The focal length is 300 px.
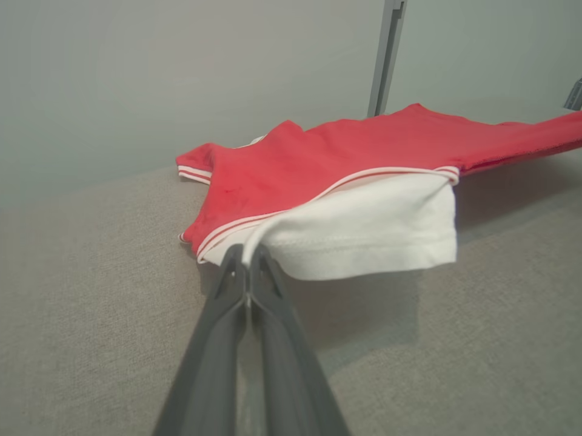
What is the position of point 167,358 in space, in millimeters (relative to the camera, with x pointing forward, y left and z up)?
(164, 72, -83)

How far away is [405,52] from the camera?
79.7 centimetres

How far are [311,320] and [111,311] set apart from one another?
0.442 ft

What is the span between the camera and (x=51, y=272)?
8.47 inches

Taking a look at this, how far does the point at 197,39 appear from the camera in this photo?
566 mm

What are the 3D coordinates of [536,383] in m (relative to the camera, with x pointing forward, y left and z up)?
(0.171, -0.136, -0.091)

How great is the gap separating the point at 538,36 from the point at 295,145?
3.427 feet

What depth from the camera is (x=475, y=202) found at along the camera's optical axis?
0.970ft

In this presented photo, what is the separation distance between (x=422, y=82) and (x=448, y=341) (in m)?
0.861

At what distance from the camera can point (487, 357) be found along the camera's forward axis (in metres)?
0.180

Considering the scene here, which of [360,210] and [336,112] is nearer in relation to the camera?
[360,210]

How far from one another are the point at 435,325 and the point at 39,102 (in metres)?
0.689

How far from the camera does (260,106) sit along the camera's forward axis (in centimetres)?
69.8

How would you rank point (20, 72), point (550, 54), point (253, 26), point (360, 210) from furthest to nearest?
point (550, 54)
point (253, 26)
point (20, 72)
point (360, 210)

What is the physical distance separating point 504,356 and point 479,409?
3.9 cm

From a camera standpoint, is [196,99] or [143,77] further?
[196,99]

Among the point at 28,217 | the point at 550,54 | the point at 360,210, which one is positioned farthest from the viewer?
the point at 550,54

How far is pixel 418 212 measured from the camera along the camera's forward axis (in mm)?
157

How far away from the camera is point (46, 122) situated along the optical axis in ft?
1.689

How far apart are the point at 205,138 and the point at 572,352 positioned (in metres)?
0.662

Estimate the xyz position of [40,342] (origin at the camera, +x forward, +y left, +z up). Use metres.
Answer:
(0.167, 0.161, -0.081)

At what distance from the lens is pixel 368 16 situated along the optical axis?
700mm

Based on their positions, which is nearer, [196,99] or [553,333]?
[553,333]
